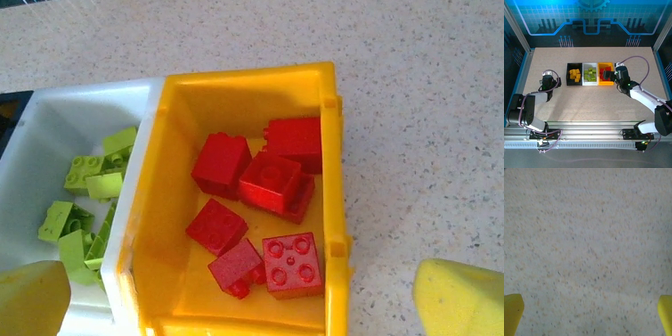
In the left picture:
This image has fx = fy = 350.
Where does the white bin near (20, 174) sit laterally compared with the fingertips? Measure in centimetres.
left 16.3 centimetres
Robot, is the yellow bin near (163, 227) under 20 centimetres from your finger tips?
yes
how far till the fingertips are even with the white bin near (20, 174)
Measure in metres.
0.156 metres
